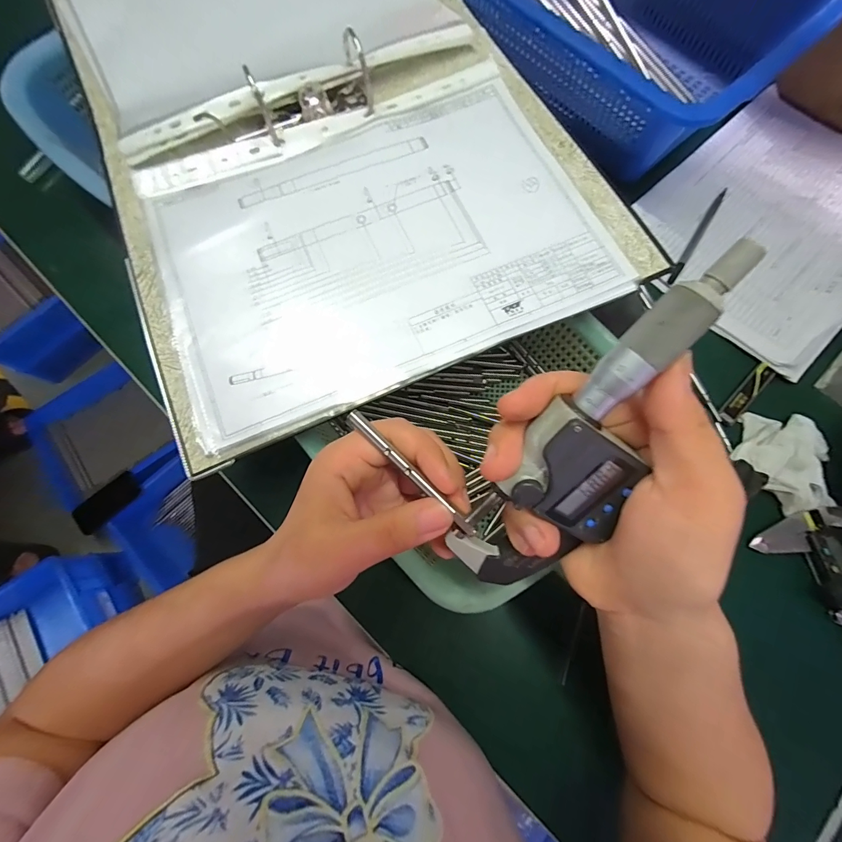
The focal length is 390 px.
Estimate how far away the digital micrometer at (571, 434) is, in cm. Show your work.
Edges: (752, 240), (492, 582)
True size across the view ≈ 16.7 cm
Size in pixels = √((752 - 492)² + (582 - 240)²) = 430 px
Depth = focal length × true size / size in pixels = 390 × 16.7 / 430 = 15.1 cm
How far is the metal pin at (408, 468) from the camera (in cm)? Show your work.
Edges: (348, 414), (474, 533)
True size across the view ≈ 8.0 cm
Size in pixels = √((474 - 348)² + (533 - 414)²) = 173 px
Depth = focal length × true size / size in pixels = 390 × 8.0 / 173 = 18.0 cm
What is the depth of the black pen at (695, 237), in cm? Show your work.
Edges: (725, 187), (668, 284)
True size across the view ≈ 11.8 cm
Size in pixels = √((725 - 668)² + (284 - 187)²) = 113 px
Depth = focal length × true size / size in pixels = 390 × 11.8 / 113 = 40.7 cm
